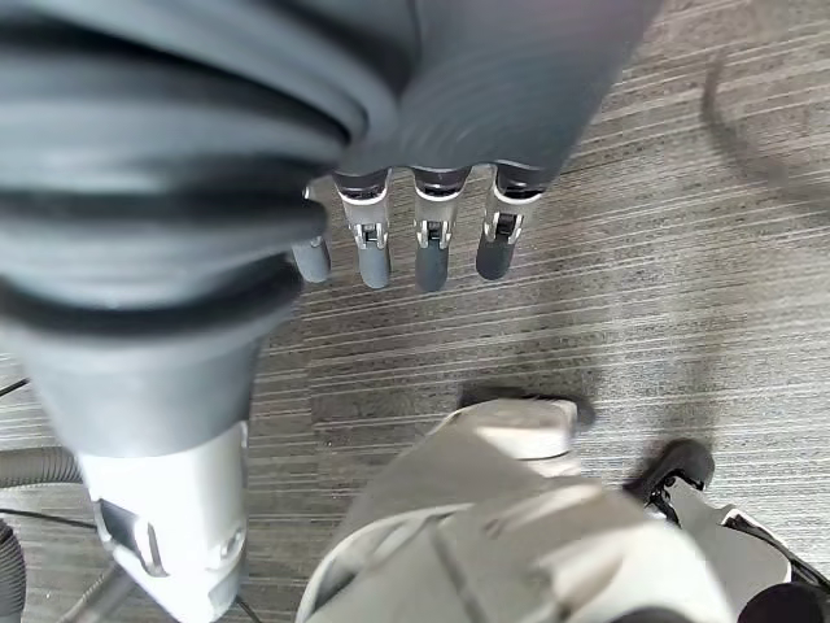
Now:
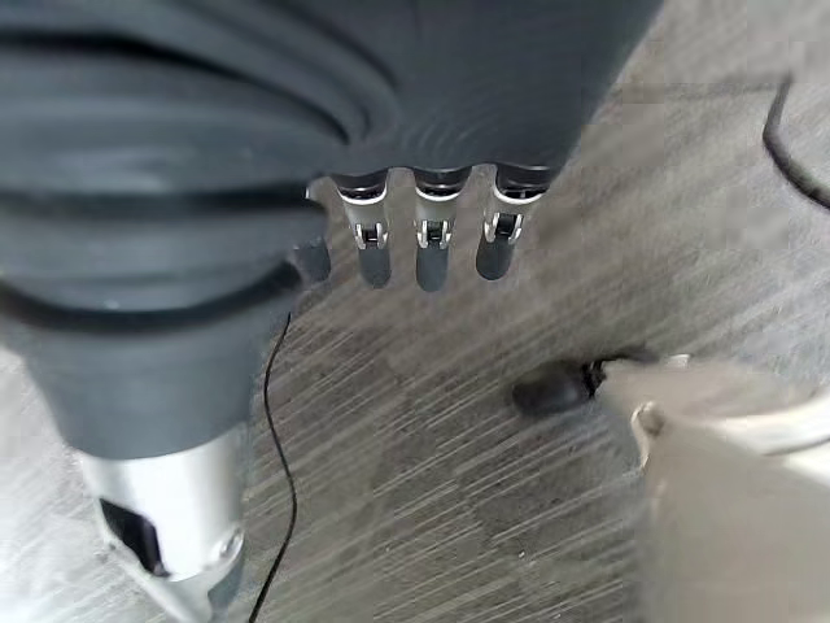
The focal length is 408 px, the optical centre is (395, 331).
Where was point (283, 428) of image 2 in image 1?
hidden
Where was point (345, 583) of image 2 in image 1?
hidden
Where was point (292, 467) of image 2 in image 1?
hidden
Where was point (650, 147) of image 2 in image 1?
hidden
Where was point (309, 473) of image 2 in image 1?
hidden
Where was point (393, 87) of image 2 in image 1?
on the gripper
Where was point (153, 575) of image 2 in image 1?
on the gripper
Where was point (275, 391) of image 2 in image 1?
hidden
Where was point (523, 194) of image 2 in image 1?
on the gripper
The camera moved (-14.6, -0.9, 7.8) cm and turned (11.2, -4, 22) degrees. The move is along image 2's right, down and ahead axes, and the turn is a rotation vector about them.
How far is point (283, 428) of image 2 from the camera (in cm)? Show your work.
In image 1: hidden, so can't triangulate
Depth by eye ≈ 71.6 cm
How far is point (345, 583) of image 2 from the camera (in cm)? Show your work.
In image 1: hidden, so can't triangulate
Depth by eye ≈ 70.4 cm
